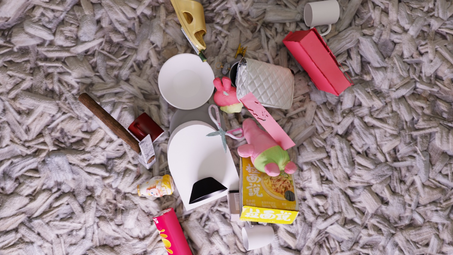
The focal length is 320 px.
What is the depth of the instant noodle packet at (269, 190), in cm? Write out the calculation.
Edges: (249, 157), (249, 221)
Actual size ≈ 19.5 cm
Size in pixels = 221 - 157 = 64 px
Depth = focal length · actual size / size in pixels = 320 · 19.5 / 64 = 97.5 cm
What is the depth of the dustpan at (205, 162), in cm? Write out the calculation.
Edges: (184, 123), (215, 199)
Actual size ≈ 25.9 cm
Size in pixels = √((215 - 184)² + (199 - 123)²) = 82 px
Depth = focal length · actual size / size in pixels = 320 · 25.9 / 82 = 101.1 cm
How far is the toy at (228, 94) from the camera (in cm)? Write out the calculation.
Edges: (217, 77), (232, 113)
Actual size ≈ 12.1 cm
Size in pixels = √((232 - 217)² + (113 - 77)²) = 39 px
Depth = focal length · actual size / size in pixels = 320 · 12.1 / 39 = 99.3 cm
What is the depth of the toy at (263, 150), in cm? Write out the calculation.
Edges: (242, 125), (296, 170)
Actual size ≈ 21.2 cm
Size in pixels = √((296 - 242)² + (170 - 125)²) = 70 px
Depth = focal length · actual size / size in pixels = 320 · 21.2 / 70 = 96.9 cm
